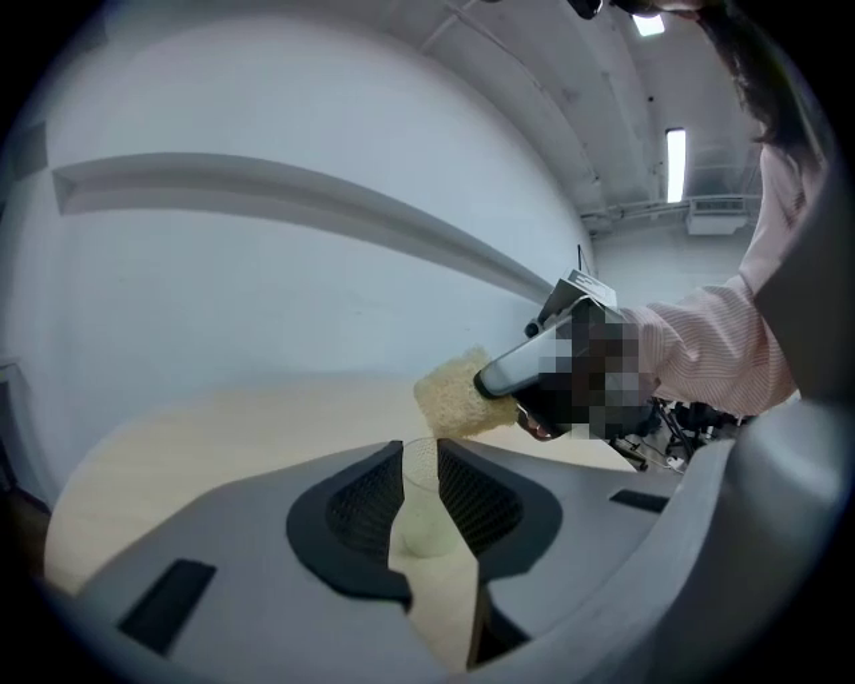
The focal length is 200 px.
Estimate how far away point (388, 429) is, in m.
0.369
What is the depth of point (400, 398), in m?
0.547
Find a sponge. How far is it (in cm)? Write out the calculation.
Position in the image: (449, 400)
Endpoints: (444, 363), (481, 431)
Apparent size = sqrt((481 - 444)^2 + (431 - 363)^2) = 77 px
Real size ≈ 5.6 cm
Distance from the camera = focal length * real size / apparent size = 200 * 5.6 / 77 = 14.5 cm
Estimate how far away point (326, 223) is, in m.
0.641
